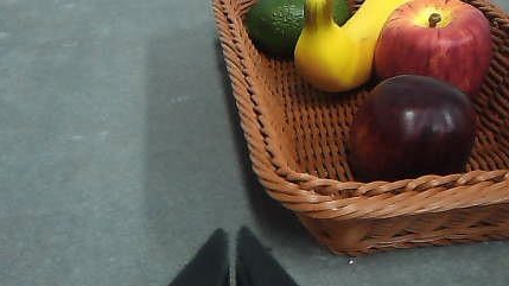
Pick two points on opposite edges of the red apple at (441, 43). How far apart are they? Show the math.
Real size ≈ 6.6 cm
Edges: (382, 31), (491, 53)
Apparent size = √((491 - 382)² + (53 - 31)²) = 111 px
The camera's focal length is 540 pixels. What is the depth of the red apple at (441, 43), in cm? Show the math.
Distance = focal length × real size / apparent size = 540 × 6.6 / 111 = 32.1 cm
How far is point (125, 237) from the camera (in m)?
0.29
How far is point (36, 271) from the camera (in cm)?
27.2
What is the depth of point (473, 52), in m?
0.32
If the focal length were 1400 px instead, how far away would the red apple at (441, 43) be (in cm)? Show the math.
Distance = focal length × real size / apparent size = 1400 × 6.6 / 111 = 83.2 cm
